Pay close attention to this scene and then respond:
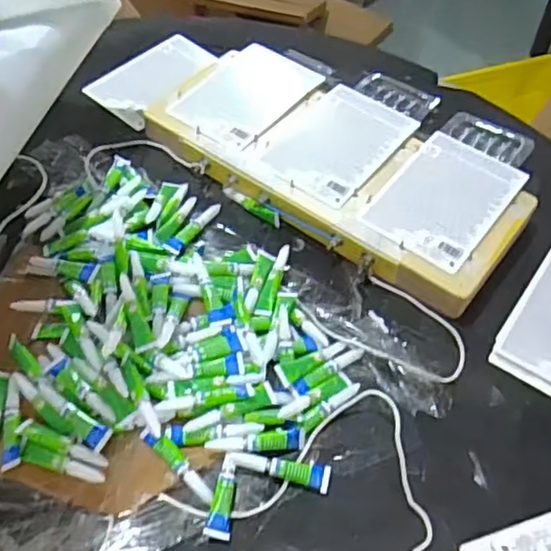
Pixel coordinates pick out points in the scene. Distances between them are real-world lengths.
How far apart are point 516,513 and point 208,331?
0.984ft

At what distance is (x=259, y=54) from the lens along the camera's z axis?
796 millimetres

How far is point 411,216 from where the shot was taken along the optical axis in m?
0.63

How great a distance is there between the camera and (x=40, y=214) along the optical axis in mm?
665

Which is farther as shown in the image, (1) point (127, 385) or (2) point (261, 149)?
(2) point (261, 149)

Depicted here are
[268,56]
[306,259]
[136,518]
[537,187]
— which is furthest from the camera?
[268,56]

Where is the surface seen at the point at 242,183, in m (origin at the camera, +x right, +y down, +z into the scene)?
(-0.036, -0.100, 0.678)

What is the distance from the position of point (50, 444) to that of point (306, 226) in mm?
319

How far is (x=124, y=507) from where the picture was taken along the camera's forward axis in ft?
1.61

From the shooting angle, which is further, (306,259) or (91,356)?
(306,259)

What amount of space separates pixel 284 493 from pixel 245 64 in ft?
1.72

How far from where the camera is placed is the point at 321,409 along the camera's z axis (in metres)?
0.53

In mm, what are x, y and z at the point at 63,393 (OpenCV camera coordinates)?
(-182, 101, 531)

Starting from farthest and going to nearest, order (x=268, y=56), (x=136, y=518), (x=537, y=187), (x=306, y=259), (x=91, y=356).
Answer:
(x=268, y=56) > (x=537, y=187) > (x=306, y=259) > (x=91, y=356) > (x=136, y=518)

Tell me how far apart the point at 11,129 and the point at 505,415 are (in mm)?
502

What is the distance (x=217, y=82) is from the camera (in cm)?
75.5

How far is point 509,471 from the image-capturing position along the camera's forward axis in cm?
51.4

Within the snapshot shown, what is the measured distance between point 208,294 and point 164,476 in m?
0.17

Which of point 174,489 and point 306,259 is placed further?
point 306,259

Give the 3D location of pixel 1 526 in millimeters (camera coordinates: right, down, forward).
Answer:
(-214, 196, 484)

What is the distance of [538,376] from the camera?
0.57m

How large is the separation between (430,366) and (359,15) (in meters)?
2.04

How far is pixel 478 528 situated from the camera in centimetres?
48.7
